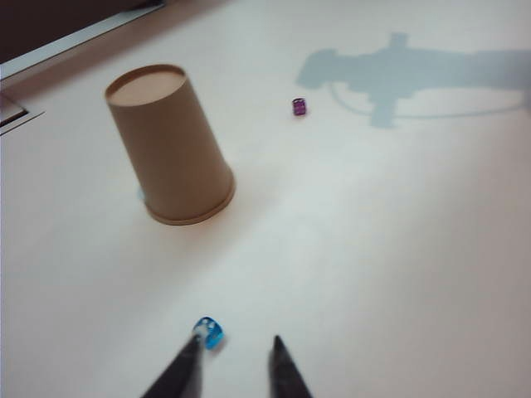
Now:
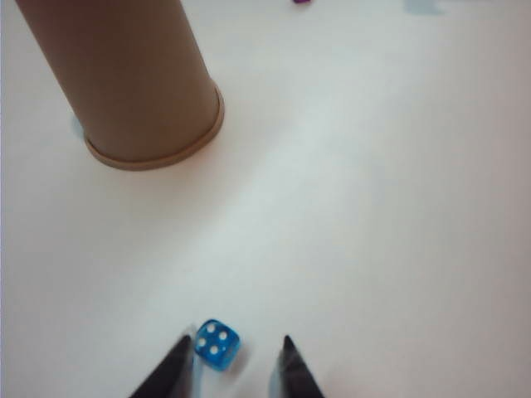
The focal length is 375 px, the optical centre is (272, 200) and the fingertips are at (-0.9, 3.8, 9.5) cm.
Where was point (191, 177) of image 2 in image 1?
[208, 231]
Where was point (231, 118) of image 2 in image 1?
[239, 194]
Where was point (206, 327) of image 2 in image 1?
[203, 320]
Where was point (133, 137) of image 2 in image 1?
[174, 204]
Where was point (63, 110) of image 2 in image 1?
[132, 183]
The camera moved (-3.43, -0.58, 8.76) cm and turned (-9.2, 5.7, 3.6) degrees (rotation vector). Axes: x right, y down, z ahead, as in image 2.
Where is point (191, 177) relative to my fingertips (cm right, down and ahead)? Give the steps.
Match in image 1: (208, 231)
Lens distortion: small
Without the rotation = (208, 231) rotated by (9.2, -5.7, -3.6) degrees = (169, 176)
Disparity in x = 169 − 191 = -22 px
Pixels from centre = 169 − 272 = -103 px
Depth = (focal length × move right − pixels from centre × move ahead) ÷ disparity = (375 × (-3.43) − (-103) × 8.76) ÷ (-22) = (-1286.25 − (-902.28)) ÷ (-22) = -383.97 ÷ (-22) = 17.5 cm
Right of the camera = (x − centre x) × depth ÷ focal length = (191 − 272) × 17.5 ÷ 375 = -3.8 cm
Down from the camera = (y − centre y) × depth ÷ focal length = (177 − 200) × 17.5 ÷ 375 = -1.1 cm
From the fingertips = (right, down, depth) − fingertips = (-3.8, -1.1, 17.5) − (-0.9, 3.8, 9.5) = (-2.9, -4.9, 8.0) cm
Is that point where the fingertips would close? no
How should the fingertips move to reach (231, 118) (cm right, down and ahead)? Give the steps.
Match in image 1: (239, 194)
Lens distortion: small
Without the rotation = (239, 194) rotated by (9.2, -5.7, -3.6) degrees = (198, 136)
Disparity in x = 198 − 231 = -33 px
Pixels from centre = 198 − 272 = -74 px
Depth = (focal length × move right − pixels from centre × move ahead) ÷ disparity = (375 × (-3.43) − (-74) × 8.76) ÷ (-33) = (-1286.25 − (-648.24)) ÷ (-33) = -638.01 ÷ (-33) = 19.3 cm
Right of the camera = (x − centre x) × depth ÷ focal length = (231 − 272) × 19.3 ÷ 375 = -2.1 cm
Down from the camera = (y − centre y) × depth ÷ focal length = (118 − 200) × 19.3 ÷ 375 = -4.2 cm
From the fingertips = (right, down, depth) − fingertips = (-2.1, -4.2, 19.3) − (-0.9, 3.8, 9.5) = (-1.2, -8.0, 9.8) cm
Is that point where the fingertips would close? no
